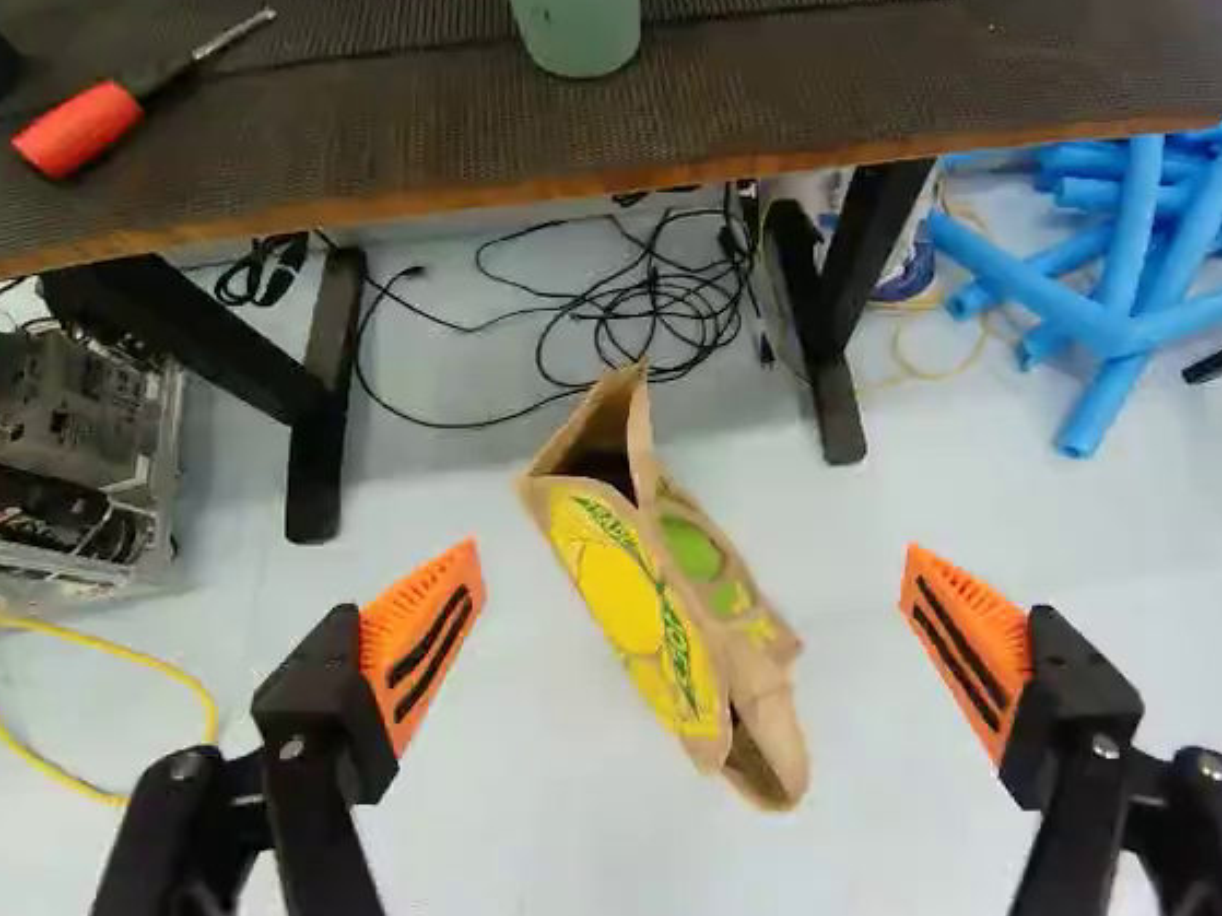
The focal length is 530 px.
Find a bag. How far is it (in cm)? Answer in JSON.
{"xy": [705, 646], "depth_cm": 52.7}
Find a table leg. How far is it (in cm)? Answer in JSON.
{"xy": [831, 296], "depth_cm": 79.3}
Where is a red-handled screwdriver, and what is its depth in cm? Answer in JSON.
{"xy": [101, 125], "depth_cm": 26.7}
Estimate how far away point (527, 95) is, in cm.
29.6
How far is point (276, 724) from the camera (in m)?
0.102
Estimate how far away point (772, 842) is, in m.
0.699
